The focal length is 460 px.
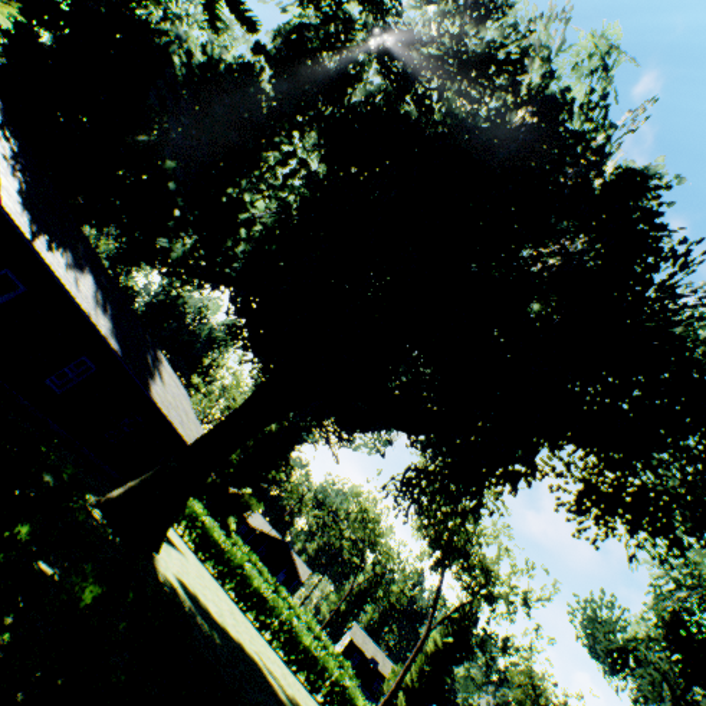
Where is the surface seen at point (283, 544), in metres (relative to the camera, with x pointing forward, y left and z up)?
(78.81, 10.73, -30.54)

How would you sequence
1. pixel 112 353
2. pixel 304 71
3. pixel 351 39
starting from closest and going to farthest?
pixel 351 39, pixel 304 71, pixel 112 353

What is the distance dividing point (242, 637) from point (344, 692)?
10.4m

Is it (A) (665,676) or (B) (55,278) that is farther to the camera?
(A) (665,676)

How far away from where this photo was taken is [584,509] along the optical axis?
61.8 feet

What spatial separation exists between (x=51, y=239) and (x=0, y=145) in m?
3.03

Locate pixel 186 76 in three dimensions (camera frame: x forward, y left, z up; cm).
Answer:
(1356, 495, 830)

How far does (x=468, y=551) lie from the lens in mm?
44031

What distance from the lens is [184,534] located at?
3182 cm

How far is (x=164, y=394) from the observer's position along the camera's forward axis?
986 inches

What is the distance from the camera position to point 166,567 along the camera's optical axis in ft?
63.7

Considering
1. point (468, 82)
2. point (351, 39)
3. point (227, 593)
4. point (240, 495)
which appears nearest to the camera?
point (351, 39)

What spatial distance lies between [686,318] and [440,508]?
103 ft

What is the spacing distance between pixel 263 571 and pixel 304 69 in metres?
52.0

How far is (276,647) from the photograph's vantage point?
1170 inches

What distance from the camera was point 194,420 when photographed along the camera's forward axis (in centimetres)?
3208

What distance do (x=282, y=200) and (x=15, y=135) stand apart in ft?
33.4

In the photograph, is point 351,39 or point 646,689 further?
point 646,689

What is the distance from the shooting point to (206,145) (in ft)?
50.2

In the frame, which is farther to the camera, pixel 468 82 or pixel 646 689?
pixel 646 689

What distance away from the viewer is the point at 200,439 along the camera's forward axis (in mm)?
19320

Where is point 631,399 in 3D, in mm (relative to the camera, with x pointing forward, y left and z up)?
(17935, -11320, -1826)

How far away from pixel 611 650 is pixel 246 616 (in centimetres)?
2192
